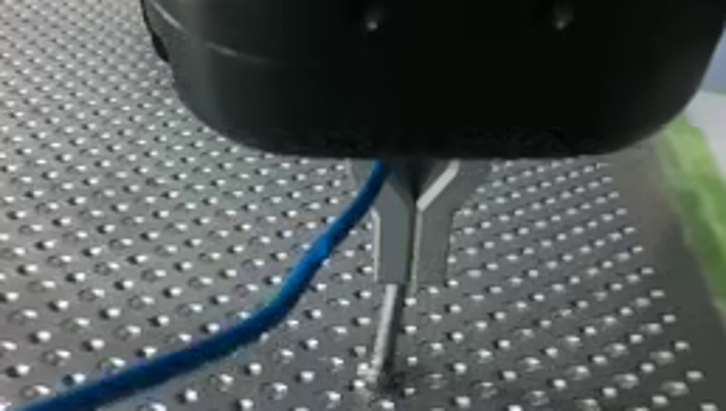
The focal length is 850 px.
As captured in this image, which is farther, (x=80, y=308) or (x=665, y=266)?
(x=665, y=266)

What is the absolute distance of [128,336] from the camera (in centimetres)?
33.2

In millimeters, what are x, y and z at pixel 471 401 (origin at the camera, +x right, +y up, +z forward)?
(41, -74, 324)

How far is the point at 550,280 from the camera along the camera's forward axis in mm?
409

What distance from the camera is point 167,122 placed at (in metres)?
0.497

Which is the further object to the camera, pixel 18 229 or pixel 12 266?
pixel 18 229

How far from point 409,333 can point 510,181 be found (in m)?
0.170

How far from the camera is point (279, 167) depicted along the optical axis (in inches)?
18.51

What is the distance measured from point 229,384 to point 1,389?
0.078 metres

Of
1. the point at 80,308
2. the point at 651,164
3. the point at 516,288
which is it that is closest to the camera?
the point at 80,308

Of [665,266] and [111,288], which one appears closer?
[111,288]

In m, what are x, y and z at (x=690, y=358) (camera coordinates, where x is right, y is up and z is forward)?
(0.141, -0.066, 0.371)

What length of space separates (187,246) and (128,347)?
7.9cm

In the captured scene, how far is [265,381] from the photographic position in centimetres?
31.6

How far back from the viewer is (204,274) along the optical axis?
0.370 meters

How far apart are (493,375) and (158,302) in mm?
139

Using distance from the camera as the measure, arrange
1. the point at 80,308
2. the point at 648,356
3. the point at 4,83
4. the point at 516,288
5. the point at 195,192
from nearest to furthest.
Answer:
the point at 80,308
the point at 648,356
the point at 516,288
the point at 195,192
the point at 4,83

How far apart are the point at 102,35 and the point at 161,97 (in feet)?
0.357

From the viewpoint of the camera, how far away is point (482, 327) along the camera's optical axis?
370 mm

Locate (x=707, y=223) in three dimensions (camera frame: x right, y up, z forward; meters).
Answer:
(0.195, -0.010, 0.488)

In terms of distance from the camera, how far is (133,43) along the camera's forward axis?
1.968 ft

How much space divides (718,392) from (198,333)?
21.3cm

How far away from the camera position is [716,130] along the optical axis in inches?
24.77
